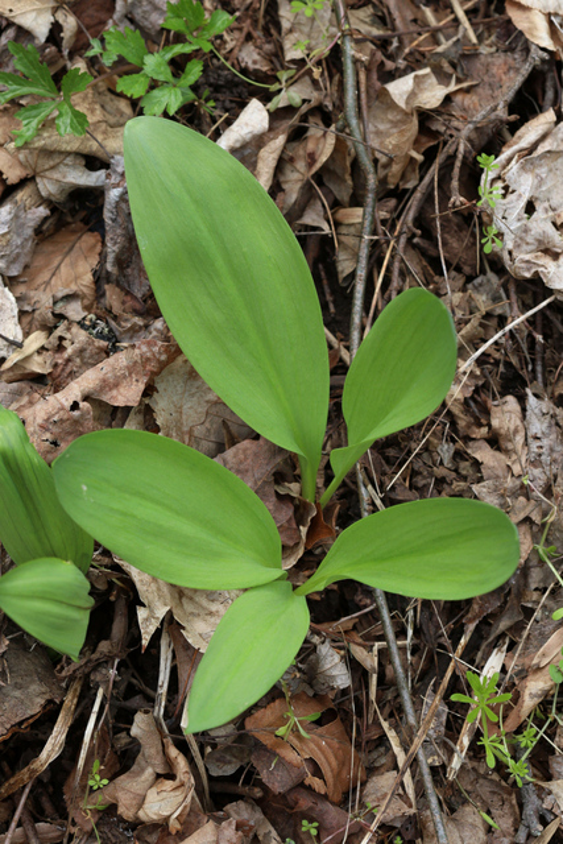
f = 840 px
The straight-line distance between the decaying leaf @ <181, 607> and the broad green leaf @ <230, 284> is 6.0 inches.
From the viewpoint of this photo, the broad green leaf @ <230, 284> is 14.3 inches away.
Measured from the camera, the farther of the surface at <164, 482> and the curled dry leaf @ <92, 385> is the curled dry leaf @ <92, 385>.
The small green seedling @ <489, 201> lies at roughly 17.7 inches from the camera.
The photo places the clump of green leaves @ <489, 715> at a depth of 14.6 inches.
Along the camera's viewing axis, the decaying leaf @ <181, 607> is 15.5 inches out.
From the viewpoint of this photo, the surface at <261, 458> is 16.3 inches away.
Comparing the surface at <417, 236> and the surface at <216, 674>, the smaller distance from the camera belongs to the surface at <216, 674>.
